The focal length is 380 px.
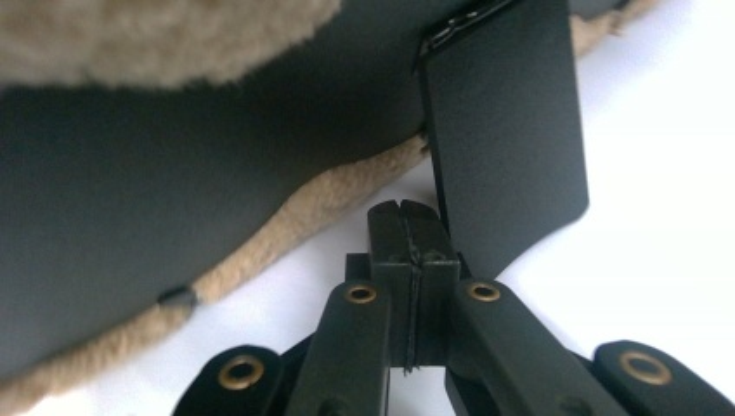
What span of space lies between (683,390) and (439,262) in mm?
41

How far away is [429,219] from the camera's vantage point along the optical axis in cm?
9.9

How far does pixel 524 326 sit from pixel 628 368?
15 millimetres

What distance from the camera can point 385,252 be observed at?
0.082 m

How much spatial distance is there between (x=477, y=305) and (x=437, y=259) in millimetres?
13

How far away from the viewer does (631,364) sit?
58 mm

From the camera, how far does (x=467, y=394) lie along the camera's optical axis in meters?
0.070

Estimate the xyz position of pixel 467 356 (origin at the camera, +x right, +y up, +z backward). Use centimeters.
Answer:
(1.8, -2.7, -6.8)

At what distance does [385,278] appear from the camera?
0.258 ft

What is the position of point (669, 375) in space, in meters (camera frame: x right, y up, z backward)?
(0.045, -0.025, -0.055)

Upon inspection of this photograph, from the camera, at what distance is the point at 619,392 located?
54 millimetres

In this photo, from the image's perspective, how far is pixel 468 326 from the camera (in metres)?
0.066

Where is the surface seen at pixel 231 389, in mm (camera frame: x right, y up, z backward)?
(-20, -26, -54)

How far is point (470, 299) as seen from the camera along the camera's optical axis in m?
0.071

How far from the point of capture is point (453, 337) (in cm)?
7.5

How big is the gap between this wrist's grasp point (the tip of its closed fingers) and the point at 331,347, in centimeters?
5.7

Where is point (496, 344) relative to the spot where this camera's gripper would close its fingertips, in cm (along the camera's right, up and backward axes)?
(1.2, -1.5, 5.3)

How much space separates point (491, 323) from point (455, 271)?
0.052 ft

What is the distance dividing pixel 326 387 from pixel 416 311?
0.109 feet
